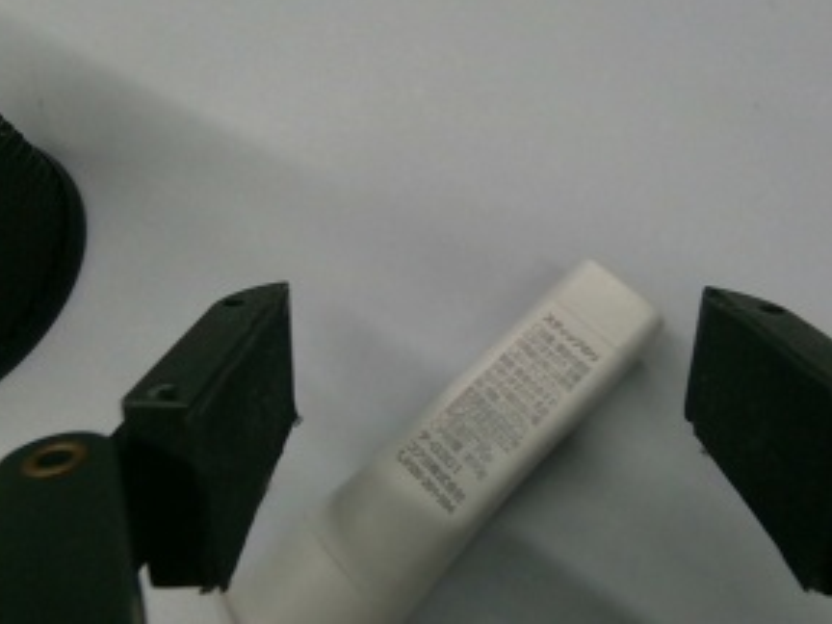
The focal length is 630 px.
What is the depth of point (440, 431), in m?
0.107
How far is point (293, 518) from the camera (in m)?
0.124
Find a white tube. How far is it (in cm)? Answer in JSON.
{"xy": [351, 573], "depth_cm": 9.8}
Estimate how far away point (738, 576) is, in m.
0.113
